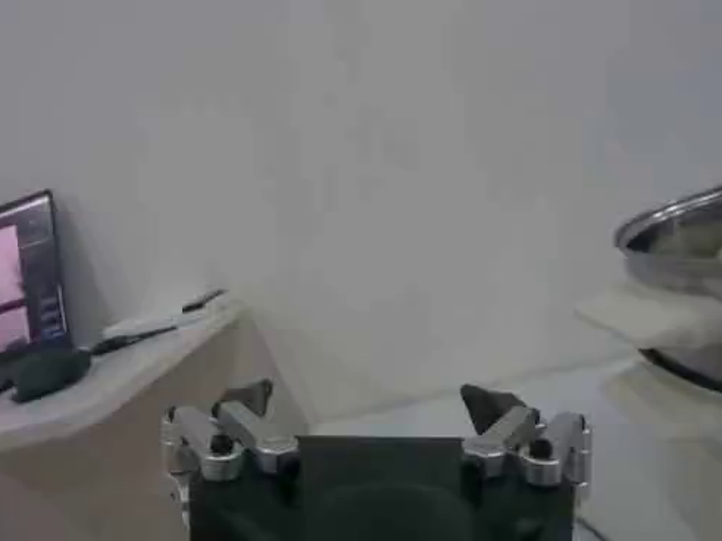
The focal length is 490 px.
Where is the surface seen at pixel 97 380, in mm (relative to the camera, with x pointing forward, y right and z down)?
(483, -268, 112)

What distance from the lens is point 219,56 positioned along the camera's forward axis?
68.1 cm

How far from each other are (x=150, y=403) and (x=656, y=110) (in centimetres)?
82.4

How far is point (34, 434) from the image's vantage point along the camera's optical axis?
39.0 cm

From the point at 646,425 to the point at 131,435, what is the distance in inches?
30.02

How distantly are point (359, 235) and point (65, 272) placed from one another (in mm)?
492

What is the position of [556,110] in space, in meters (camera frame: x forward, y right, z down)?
(0.608, 0.242, -0.198)

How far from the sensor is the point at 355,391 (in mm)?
718

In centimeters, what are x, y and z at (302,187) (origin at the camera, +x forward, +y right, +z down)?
(68.7, -8.4, -11.8)

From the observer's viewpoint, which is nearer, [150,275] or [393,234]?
[393,234]

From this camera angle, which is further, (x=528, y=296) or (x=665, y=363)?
(x=528, y=296)

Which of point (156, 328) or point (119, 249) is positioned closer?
point (156, 328)

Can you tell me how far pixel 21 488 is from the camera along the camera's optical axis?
839 mm

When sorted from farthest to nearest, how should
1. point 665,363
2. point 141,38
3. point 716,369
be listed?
point 141,38
point 665,363
point 716,369

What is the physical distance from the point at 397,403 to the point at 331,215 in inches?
11.35

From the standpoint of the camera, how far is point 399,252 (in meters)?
0.675

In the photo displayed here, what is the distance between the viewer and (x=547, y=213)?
2.071 feet

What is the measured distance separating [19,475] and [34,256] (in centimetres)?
41.5

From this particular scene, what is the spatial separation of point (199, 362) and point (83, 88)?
0.458m

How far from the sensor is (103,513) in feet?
2.687

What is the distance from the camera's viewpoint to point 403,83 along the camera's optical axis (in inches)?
25.12

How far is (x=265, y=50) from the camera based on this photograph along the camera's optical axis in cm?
66.7

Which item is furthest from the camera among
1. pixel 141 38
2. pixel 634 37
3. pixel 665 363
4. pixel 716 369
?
pixel 141 38
